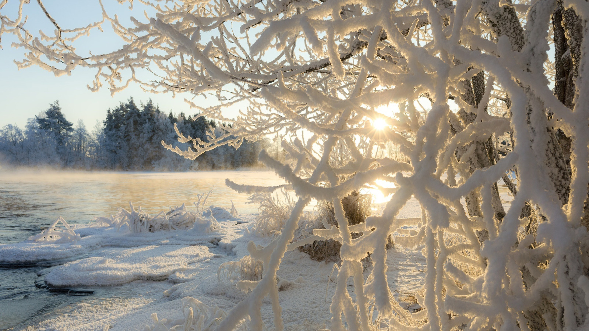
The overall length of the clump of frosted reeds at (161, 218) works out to 2.0 metres.
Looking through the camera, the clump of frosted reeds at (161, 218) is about 4.8 metres away.
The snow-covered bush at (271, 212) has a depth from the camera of 3.9 metres.
